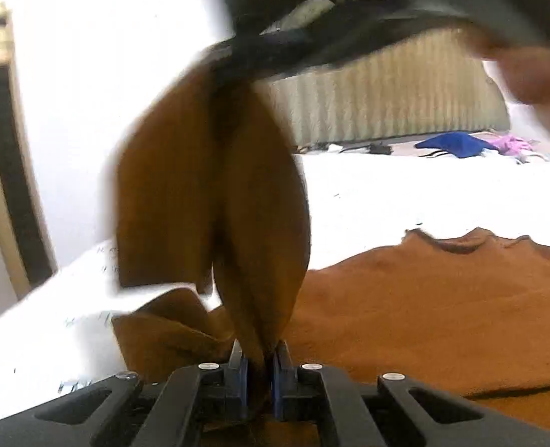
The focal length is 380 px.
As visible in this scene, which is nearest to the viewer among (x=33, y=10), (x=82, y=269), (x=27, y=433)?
(x=27, y=433)

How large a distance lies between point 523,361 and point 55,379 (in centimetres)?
26.8

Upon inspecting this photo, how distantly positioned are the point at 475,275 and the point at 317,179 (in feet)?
1.029

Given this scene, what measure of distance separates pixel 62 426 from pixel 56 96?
1.074 meters

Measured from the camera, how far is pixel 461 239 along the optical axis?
1.128 feet

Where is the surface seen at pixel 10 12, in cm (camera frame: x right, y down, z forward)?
(-59.7, -51.1, 60.8)

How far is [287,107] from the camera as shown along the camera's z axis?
3.948 ft

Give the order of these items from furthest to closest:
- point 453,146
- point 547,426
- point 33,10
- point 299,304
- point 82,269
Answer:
point 453,146 → point 33,10 → point 82,269 → point 299,304 → point 547,426

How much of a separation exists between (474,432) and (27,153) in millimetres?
905

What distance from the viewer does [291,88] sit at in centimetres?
119.4

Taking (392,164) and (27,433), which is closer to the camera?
(27,433)

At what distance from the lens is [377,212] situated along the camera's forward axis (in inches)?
16.63

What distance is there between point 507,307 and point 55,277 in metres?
0.408

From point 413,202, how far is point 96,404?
1.479ft

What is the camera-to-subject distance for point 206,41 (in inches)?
41.97

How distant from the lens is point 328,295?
0.263 m

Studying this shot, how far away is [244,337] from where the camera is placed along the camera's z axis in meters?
0.123

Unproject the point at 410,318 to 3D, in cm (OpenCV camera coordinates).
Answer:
(8.9, 6.0, 22.8)

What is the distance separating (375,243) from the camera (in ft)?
1.141

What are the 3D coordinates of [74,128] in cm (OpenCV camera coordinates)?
(-55.7, -28.0, 93.1)

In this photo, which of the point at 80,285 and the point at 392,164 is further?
the point at 392,164

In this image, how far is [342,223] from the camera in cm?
39.4

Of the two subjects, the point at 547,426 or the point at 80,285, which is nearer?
the point at 547,426
